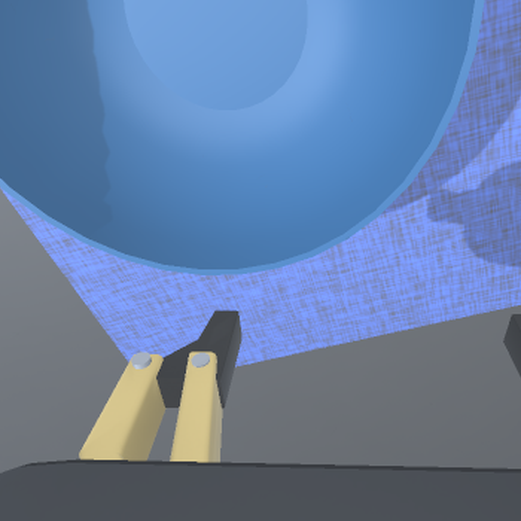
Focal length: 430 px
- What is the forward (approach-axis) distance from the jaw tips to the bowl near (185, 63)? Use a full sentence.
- The bowl near (185, 63) lies ahead of the gripper tips, along the gripper axis, by 4.6 inches.
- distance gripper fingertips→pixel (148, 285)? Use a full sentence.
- The distance from the fingertips to pixel (148, 285) is 7.4 inches.
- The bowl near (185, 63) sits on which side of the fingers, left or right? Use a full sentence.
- Relative to my fingers, the bowl near (185, 63) is on my left.
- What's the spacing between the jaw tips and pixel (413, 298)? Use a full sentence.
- Distance from the claw tips to pixel (413, 298) is estimated at 6.1 inches.
